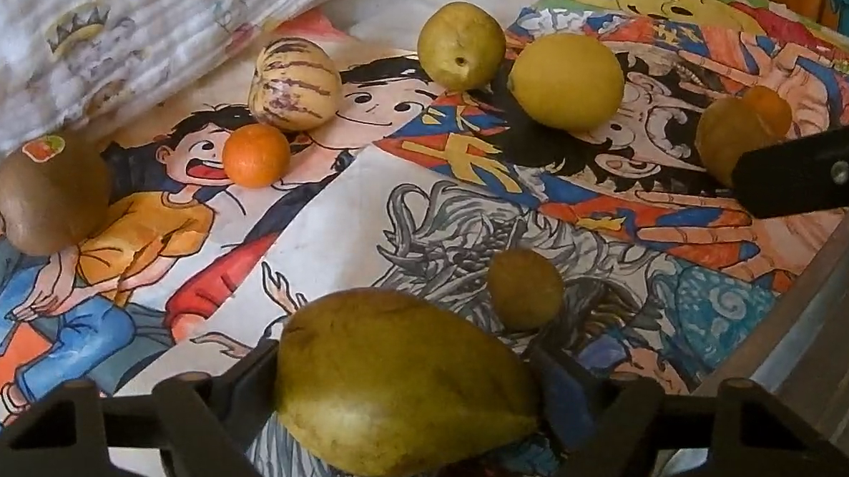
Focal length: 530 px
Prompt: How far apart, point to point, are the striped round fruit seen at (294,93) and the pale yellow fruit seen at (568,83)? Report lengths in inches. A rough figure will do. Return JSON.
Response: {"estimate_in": 6}

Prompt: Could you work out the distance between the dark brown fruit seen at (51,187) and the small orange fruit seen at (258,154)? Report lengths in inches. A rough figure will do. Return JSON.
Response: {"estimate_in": 4}

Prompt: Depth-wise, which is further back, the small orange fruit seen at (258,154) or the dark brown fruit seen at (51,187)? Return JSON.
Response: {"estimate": "small orange fruit"}

